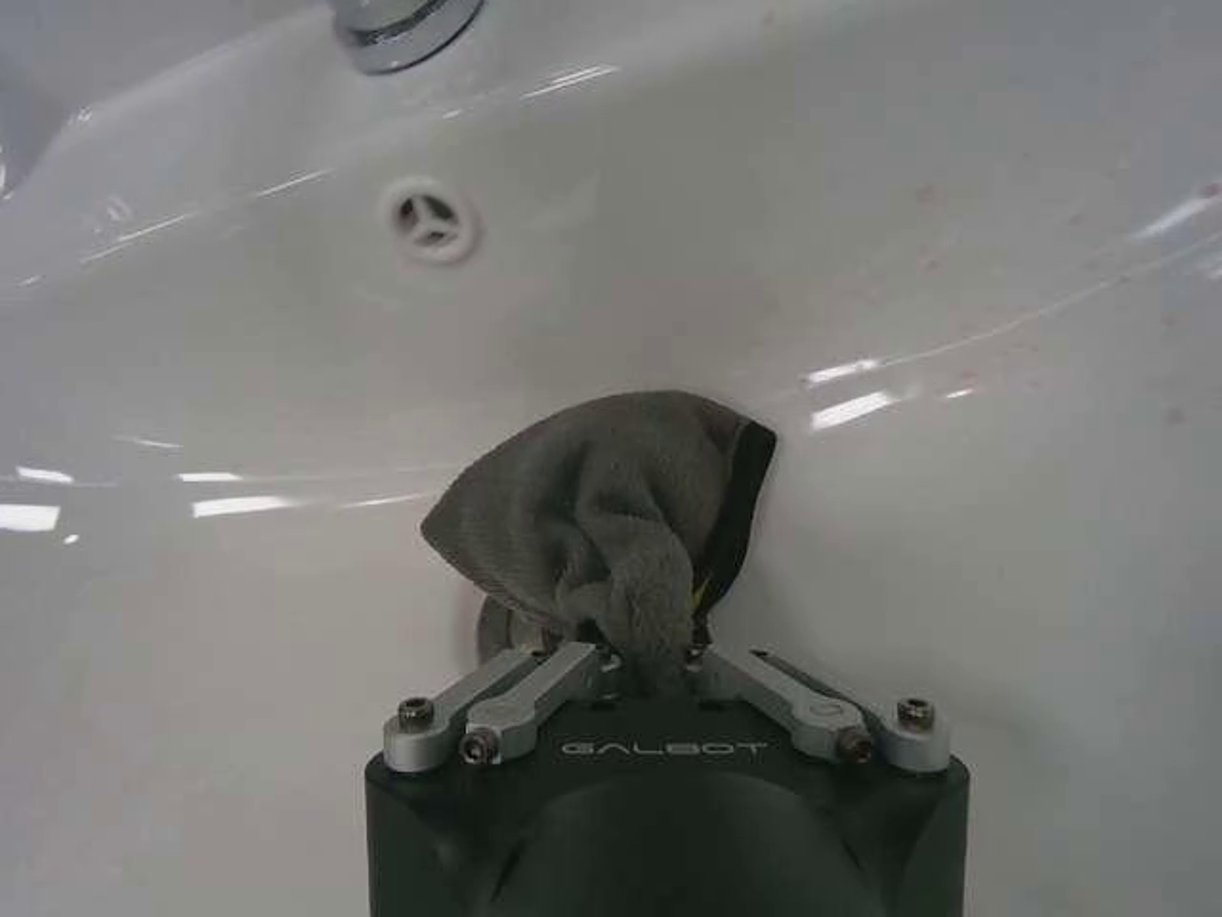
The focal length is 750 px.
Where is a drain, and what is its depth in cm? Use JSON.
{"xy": [434, 224], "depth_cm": 22.4}
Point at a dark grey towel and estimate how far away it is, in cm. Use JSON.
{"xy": [600, 524], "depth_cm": 20.4}
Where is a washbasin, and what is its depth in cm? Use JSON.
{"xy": [905, 230], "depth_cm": 20.2}
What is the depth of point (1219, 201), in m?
0.170
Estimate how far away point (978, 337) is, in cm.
20.5
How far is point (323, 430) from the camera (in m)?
0.286
